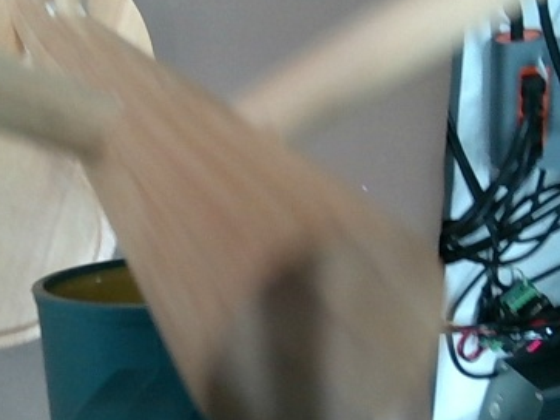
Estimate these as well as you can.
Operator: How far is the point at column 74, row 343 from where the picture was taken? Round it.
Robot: 11 centimeters
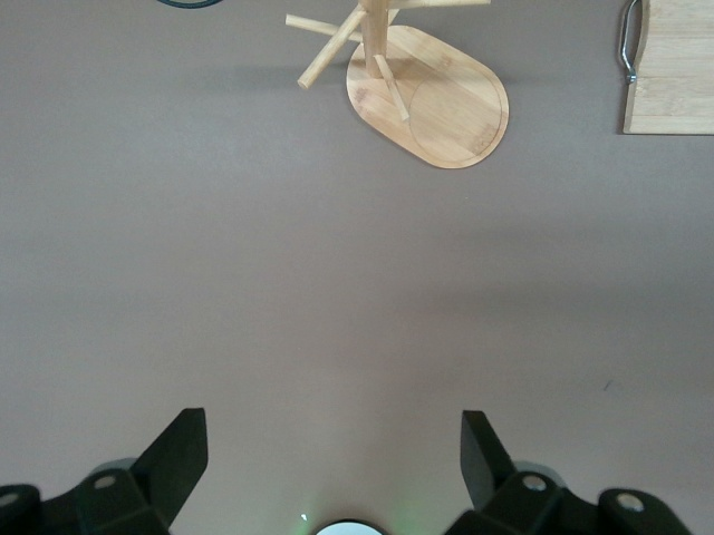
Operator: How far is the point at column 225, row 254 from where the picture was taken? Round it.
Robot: 62 centimeters
